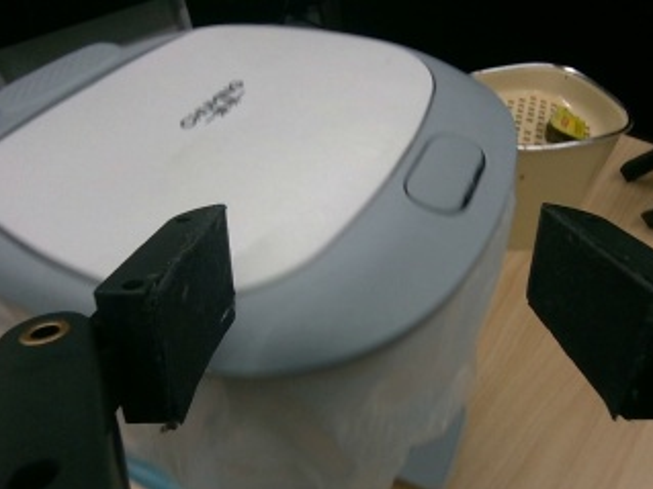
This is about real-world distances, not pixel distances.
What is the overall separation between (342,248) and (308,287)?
1.6cm

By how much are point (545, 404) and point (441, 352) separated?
255 millimetres

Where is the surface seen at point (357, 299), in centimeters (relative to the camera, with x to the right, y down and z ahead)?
(0.8, 1.5, 11.7)

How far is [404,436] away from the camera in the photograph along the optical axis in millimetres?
158

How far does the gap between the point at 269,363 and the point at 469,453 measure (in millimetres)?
267

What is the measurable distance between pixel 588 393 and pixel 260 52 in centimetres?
34.1

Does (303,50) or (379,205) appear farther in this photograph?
(303,50)

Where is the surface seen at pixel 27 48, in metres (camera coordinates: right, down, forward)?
(-1.092, -0.721, 1.671)

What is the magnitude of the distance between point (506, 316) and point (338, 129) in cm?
29.5

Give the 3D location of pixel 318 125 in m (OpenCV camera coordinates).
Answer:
(-0.003, -0.046, 0.173)

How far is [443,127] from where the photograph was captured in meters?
0.163

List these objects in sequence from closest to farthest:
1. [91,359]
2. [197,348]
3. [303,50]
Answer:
1. [91,359]
2. [197,348]
3. [303,50]

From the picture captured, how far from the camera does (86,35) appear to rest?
1794 mm

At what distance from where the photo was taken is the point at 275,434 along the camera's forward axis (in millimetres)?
131

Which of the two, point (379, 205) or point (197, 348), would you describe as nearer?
point (197, 348)

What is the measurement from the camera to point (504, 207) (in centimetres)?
14.2

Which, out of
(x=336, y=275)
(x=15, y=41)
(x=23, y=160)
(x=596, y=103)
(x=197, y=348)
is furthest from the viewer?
(x=15, y=41)

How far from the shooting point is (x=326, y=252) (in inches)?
4.98

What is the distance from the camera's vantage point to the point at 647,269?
7.3 centimetres

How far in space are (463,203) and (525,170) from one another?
0.262 m

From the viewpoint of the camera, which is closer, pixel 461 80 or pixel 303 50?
pixel 461 80

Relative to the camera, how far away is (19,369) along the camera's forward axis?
63 mm

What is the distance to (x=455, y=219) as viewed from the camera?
13.5 centimetres
